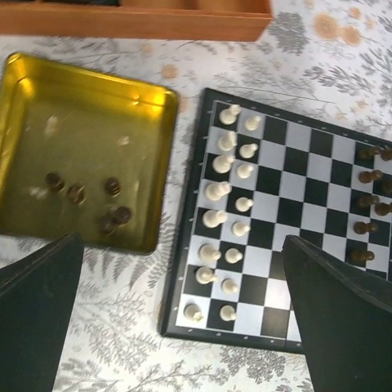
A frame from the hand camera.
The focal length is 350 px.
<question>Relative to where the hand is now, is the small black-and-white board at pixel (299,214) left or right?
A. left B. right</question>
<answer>B</answer>
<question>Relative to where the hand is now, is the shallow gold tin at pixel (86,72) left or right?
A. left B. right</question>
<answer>A</answer>
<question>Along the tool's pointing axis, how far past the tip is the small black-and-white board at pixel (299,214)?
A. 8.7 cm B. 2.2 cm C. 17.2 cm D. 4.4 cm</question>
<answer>C</answer>
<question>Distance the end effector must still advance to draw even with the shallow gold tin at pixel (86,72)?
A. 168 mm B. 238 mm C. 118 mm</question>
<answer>B</answer>
